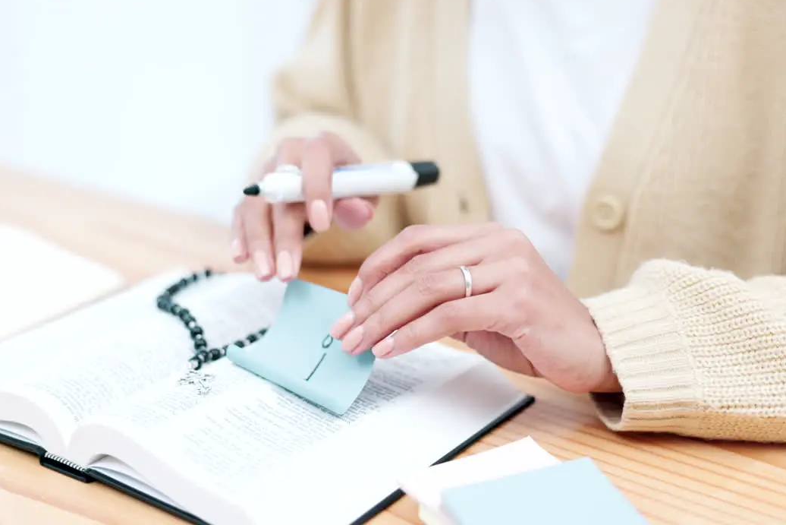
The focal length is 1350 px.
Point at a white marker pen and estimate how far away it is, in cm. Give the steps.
Location: (348, 179)
Edges: (243, 189), (437, 174)
Apparent size = √((437 - 243)² + (189 - 174)²) = 195 px
True size ≈ 12.2 cm
Distance from the camera = focal length × true size / apparent size = 1350 × 12.2 / 195 = 84.5 cm
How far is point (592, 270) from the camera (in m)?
0.91
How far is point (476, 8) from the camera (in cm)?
100.5
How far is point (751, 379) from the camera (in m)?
0.70
